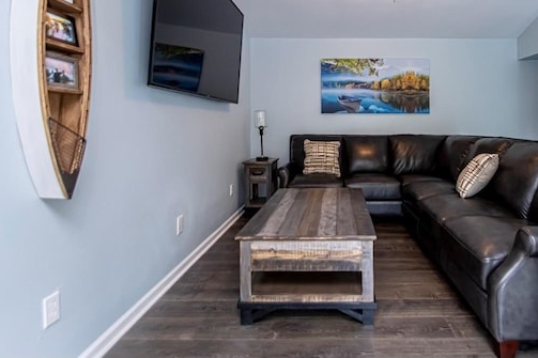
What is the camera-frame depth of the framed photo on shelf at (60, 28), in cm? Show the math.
Opposite edges: (46, 12), (77, 44)
Actual size parallel to the image plane: about 16.6 cm
Apparent size = sqrt((77 - 46)^2 + (44 - 12)^2) = 45 px
Focal length: about 350 px
Depth = focal length * actual size / apparent size = 350 * 16.6 / 45 = 129.1 cm
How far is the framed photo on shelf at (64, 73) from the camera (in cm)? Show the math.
Opposite edges: (62, 54), (62, 90)
Actual size parallel to the image plane: about 13.5 cm
Apparent size = 90 - 54 = 36 px
Depth = focal length * actual size / apparent size = 350 * 13.5 / 36 = 131.2 cm
